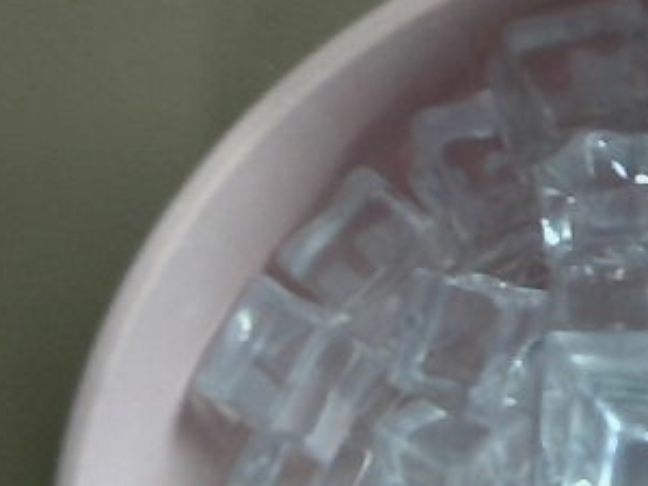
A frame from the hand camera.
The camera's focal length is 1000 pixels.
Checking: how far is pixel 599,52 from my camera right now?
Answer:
The camera is 15.3 cm from pixel 599,52.
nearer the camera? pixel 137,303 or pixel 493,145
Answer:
Pixel 137,303 is closer to the camera.
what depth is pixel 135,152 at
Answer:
I'd say 23.9 cm.
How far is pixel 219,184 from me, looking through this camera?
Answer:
Roughly 13.1 cm from the viewpoint.
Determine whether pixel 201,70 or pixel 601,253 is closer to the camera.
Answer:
Looks like pixel 601,253.
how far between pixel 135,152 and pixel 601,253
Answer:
approx 12.0 cm
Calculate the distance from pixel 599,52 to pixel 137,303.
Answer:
Roughly 8.0 cm.
